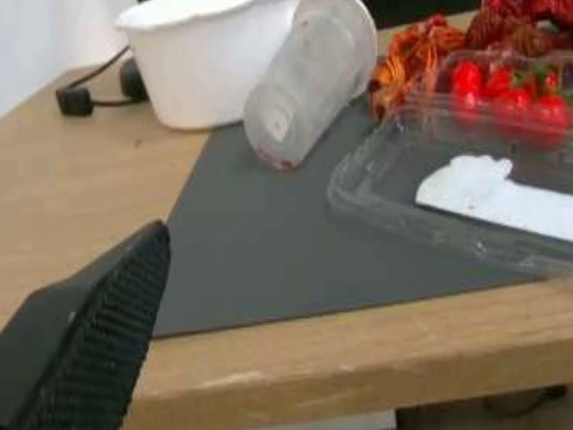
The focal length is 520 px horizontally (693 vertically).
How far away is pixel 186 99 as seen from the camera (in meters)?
0.493

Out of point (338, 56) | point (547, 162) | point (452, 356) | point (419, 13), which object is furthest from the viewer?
point (419, 13)

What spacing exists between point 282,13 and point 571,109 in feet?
0.837

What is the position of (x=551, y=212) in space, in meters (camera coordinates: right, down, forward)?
(0.148, -0.001, 0.273)

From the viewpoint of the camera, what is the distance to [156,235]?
4.41 inches

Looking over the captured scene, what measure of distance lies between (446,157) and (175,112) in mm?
276

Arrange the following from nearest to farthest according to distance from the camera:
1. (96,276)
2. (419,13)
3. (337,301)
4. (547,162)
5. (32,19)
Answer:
(96,276)
(337,301)
(547,162)
(419,13)
(32,19)

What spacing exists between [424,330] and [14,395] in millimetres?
188

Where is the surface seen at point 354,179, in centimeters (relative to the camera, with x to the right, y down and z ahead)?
(4.6, -1.8, 33.8)

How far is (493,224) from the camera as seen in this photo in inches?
11.04

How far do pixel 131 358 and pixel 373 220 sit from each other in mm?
220

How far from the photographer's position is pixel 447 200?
0.306 metres

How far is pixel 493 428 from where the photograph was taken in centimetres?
108.3

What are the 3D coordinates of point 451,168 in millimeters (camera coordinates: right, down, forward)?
(110, -22, 329)

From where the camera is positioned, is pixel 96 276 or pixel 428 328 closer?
pixel 96 276

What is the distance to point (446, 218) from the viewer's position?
280mm

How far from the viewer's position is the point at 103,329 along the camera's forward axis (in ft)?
0.305

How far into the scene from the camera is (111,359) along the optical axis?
9.6 cm

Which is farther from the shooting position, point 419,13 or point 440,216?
point 419,13

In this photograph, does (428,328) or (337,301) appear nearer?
(428,328)

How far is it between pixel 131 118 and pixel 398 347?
0.446 m

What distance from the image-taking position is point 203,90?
484 mm
